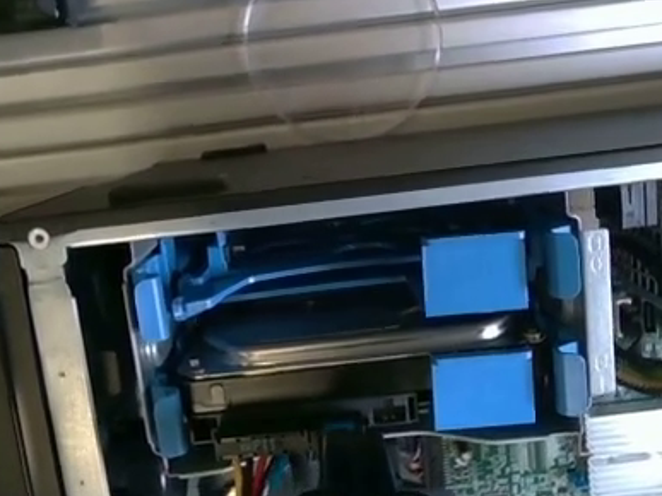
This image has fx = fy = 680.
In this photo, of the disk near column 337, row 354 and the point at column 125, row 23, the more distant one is the point at column 125, row 23.
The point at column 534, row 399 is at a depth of 18.3 cm.
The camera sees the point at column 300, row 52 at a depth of 31.8 cm.
